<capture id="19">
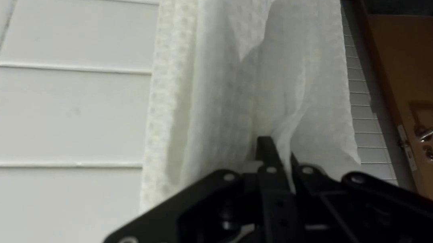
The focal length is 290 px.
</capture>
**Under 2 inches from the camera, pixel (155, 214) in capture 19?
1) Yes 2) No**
2)

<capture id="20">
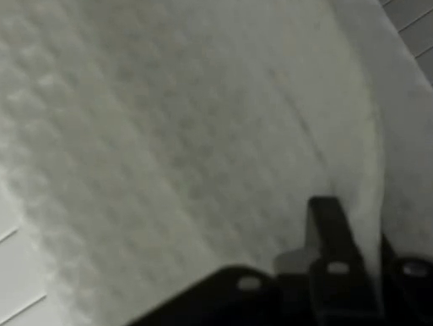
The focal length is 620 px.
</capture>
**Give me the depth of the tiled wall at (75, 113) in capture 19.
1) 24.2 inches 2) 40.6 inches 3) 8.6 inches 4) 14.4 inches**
3)

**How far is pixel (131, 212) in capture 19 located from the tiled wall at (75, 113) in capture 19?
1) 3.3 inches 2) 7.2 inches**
1)

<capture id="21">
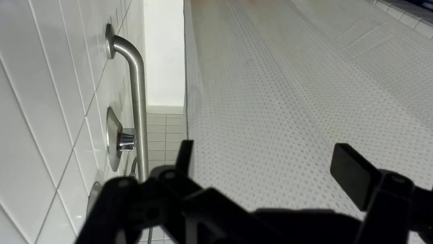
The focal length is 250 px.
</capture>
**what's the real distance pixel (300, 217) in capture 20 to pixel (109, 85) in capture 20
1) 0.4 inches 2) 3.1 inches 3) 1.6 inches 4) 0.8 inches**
2)

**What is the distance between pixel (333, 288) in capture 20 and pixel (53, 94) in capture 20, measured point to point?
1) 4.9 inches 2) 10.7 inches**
1)

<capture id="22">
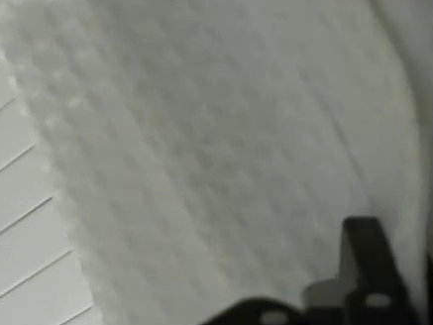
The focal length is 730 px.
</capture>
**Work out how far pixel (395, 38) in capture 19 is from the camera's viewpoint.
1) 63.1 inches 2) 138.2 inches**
1)

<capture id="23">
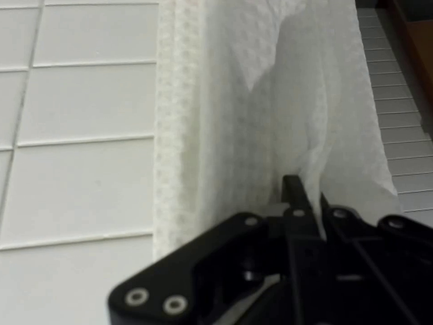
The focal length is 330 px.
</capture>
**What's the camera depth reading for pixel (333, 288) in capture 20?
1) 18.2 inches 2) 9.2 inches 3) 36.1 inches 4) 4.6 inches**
4)

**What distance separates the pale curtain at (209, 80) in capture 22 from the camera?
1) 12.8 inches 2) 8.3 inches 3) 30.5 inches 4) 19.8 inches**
2)

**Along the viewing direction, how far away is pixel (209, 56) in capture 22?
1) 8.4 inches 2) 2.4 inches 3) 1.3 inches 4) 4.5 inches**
1)

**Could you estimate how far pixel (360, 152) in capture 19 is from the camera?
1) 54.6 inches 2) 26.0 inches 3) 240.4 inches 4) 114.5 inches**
1)

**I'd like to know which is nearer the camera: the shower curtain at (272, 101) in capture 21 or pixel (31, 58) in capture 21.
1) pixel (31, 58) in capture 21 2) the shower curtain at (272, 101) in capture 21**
1)

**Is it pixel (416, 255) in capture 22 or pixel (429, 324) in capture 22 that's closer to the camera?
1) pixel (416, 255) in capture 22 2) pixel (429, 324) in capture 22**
2)

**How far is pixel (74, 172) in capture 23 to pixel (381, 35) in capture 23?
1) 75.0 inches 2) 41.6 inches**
1)

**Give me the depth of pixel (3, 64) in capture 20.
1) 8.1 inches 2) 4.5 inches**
1)

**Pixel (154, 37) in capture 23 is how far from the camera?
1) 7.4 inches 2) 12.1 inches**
2)

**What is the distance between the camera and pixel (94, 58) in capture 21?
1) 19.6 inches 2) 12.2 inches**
1)

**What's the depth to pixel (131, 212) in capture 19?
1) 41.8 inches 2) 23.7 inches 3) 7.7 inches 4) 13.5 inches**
3)

